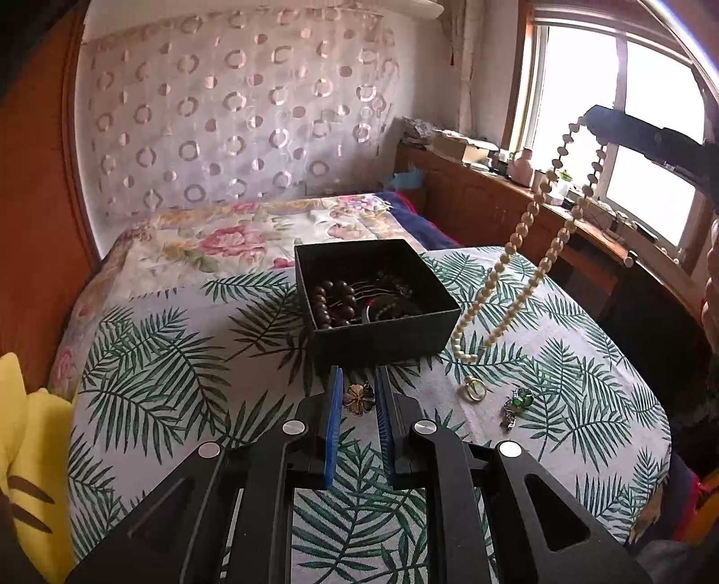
Question: does the spot at pixel x=273, y=245 exceed 40cm in distance from the camera
(yes/no)
Answer: Yes.

Question: Need depth of the spot at pixel x=557, y=201 from the camera.
Answer: 111.5cm.

Question: What's the depth to the spot at pixel x=225, y=423?
Answer: 18.2cm.

Question: Find the real distance, not the image one, between the spot at pixel x=404, y=180 and the spot at pixel x=225, y=423.
Answer: 184.1cm.

Question: Checking: how far is the spot at pixel x=404, y=180 from my camera right now?
Answer: 171.5cm.

Question: Please report the distance between the lens and the spot at pixel x=323, y=161.
Answer: 183.4cm.

Question: Check whether the spot at pixel x=504, y=337 lies at a greater depth than the spot at pixel x=383, y=207. (yes/no)
Answer: No.

Question: Tell me how far it is between the spot at pixel x=557, y=201 and the spot at pixel x=323, y=161.
Answer: 158.1cm.

